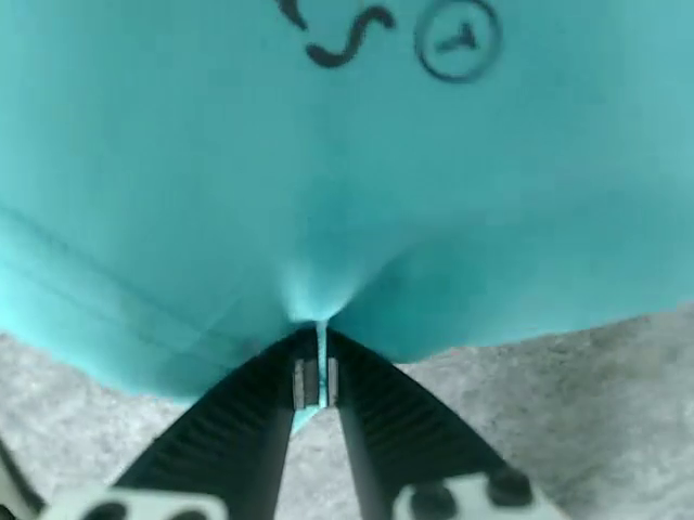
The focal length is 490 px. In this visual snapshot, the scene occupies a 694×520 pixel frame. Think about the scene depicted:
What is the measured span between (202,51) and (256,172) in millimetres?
26

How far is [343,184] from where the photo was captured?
0.111 m

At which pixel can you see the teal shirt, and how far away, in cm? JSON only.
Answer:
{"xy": [326, 163], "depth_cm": 10.8}

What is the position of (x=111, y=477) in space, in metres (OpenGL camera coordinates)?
(-0.074, -0.068, -0.155)

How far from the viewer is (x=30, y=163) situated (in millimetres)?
99

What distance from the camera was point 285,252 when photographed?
0.116 m

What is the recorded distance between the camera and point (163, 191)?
0.348ft

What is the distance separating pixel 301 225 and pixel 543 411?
0.334 ft

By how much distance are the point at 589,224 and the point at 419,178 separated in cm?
4.8

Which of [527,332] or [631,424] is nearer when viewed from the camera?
[527,332]

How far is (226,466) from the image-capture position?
85 millimetres

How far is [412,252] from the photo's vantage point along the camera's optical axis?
120 millimetres

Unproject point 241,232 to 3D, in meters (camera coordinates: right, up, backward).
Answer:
(-0.024, 0.007, -0.113)

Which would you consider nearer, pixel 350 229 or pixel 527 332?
pixel 350 229

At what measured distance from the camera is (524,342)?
141 millimetres

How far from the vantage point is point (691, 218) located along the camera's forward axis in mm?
123

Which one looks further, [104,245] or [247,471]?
[104,245]

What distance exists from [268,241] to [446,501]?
6.7cm
